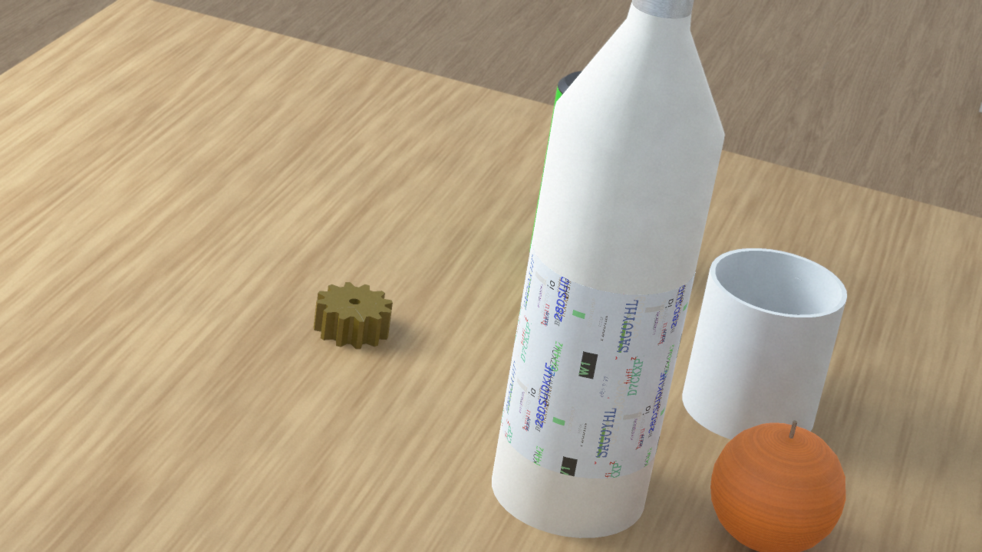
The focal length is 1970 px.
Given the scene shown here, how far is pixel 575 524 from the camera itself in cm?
107.6

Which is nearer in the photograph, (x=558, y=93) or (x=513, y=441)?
(x=513, y=441)

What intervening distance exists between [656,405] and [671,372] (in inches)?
0.77

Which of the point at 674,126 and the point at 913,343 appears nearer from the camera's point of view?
the point at 674,126

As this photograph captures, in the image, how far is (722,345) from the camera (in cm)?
117.0

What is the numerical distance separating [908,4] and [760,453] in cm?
318.1

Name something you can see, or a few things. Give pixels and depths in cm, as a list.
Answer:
- gear [353,315]: 121.6 cm
- bottle [609,279]: 100.2 cm

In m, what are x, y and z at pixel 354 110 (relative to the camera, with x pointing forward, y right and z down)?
(1.530, -0.106, -0.129)

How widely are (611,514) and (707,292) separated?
171 mm

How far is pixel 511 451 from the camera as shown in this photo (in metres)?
1.079

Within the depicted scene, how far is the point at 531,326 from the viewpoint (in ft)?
3.419

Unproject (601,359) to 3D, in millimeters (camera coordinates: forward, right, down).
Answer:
(1025, 58, 44)

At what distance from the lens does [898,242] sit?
145.9 cm

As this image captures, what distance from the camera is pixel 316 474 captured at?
109.8 cm

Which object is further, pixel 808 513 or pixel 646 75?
pixel 808 513

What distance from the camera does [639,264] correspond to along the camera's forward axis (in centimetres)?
99.8

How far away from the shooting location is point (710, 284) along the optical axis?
1177 millimetres
